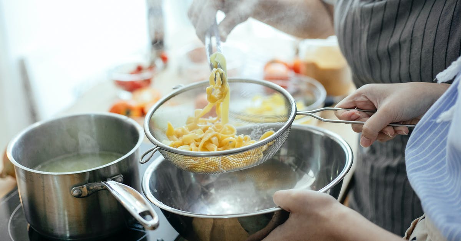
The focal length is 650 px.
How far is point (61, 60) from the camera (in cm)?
175.6
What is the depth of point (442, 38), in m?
0.896
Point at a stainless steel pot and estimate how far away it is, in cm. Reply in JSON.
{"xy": [83, 186], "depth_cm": 81.4}
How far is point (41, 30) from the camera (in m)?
1.677
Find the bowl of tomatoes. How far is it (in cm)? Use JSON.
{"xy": [132, 77], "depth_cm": 140.5}
